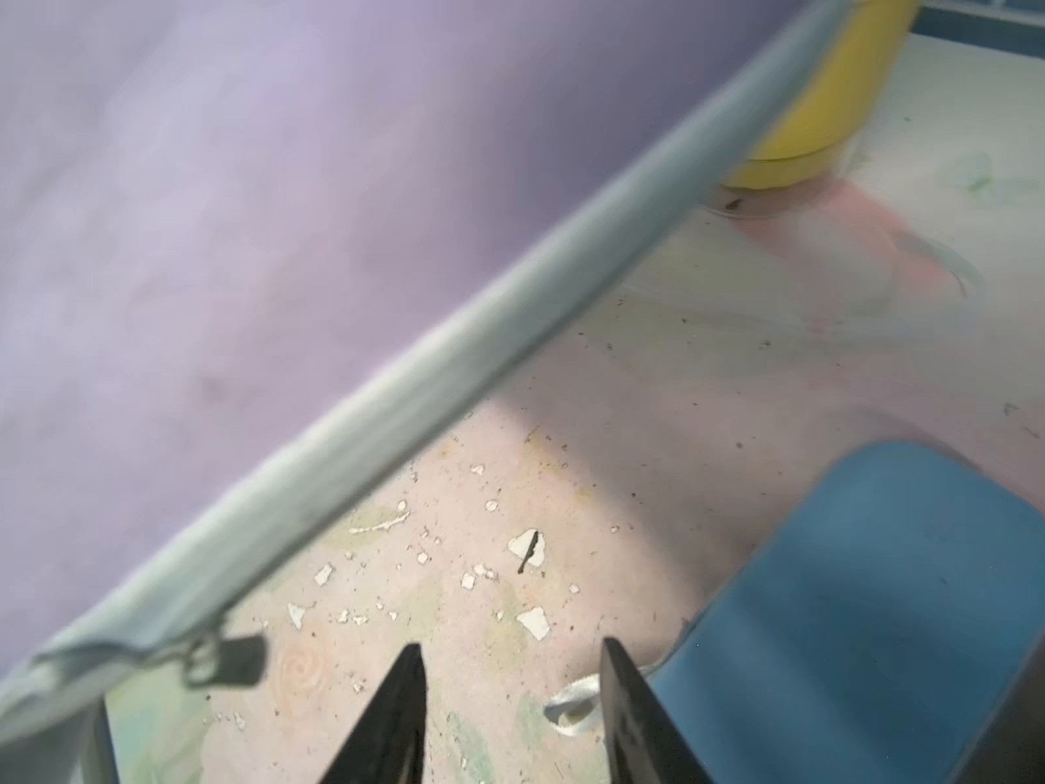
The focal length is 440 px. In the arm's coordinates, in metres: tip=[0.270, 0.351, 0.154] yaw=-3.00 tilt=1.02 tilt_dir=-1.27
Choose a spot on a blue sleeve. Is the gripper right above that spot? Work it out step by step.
Blue sleeve: pixel (852, 612)
Going straight down, the gripper lands at: (575, 674)
Offset right in the picture ≈ 0.107 m
Offset up in the picture ≈ 0.017 m
Picture right, in the arm's axes = (cos(yaw), sin(yaw)) = (cos(-3.00), sin(-3.00)) = (-0.990, -0.141)
Picture up, in the arm's axes = (-sin(yaw), cos(yaw)) = (0.141, -0.990)
Move = offset right × picture right + offset up × picture up = 0.107 × (-0.990, -0.141) + 0.017 × (0.141, -0.990) = (-0.104, -0.032) m
New position = tip + move = (0.270, 0.351) + (-0.104, -0.032) = (0.166, 0.319) m
Length of the move = √((-0.104)² + (-0.032)²) = 0.109 m
Lined up (within 0.02 m)? 0.109 ≥ 0.02, so no
